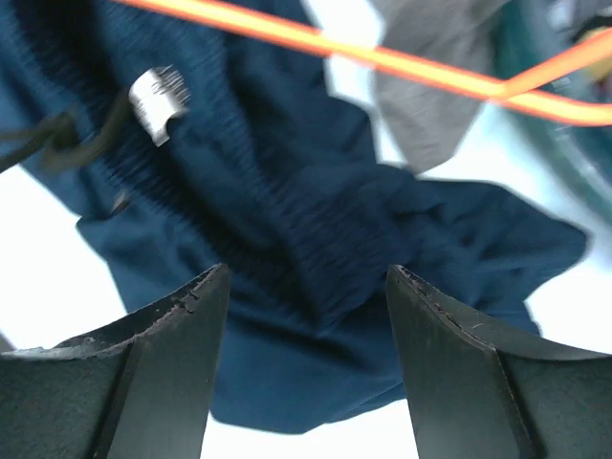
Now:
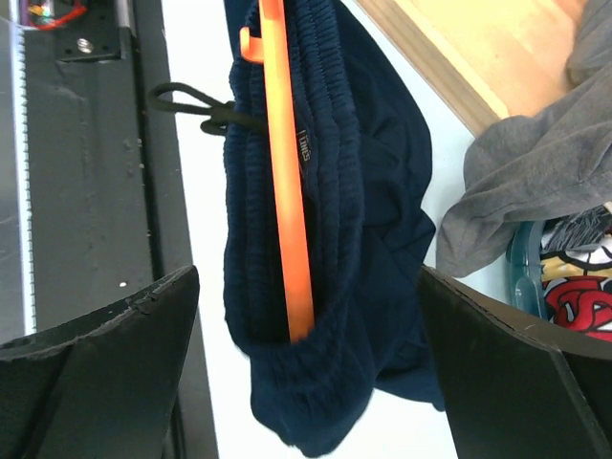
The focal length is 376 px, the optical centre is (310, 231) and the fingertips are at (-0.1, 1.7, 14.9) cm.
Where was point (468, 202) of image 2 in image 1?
[397, 27]
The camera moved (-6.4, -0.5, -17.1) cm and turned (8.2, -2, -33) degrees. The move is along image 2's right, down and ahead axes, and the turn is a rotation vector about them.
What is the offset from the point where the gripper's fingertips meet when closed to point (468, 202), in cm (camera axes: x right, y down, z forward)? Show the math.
Match in image 1: (397, 27)
Lens distortion: small
Without the rotation = (397, 27) rotated by (-8.2, 2, 33) degrees = (484, 166)
Parallax in y = 166 - 202 = -36 px
Pixels from centre = 166 - 231 = -65 px
Depth = (focal length * move down - pixels from centre * move ahead) / parallax = (376 * (-0.5) - (-65) * (-17.1)) / (-36) = (-188 - 1111.5) / (-36) = -1299.5 / (-36) = 36.1 cm
Right of the camera ≈ 15.3 cm
Down from the camera ≈ -2.9 cm
From the fingertips = (right, down, depth) - fingertips = (15.3, -2.9, 36.1) - (-0.1, 1.7, 14.9) = (15.4, -4.6, 21.2) cm
Between the fingers? no
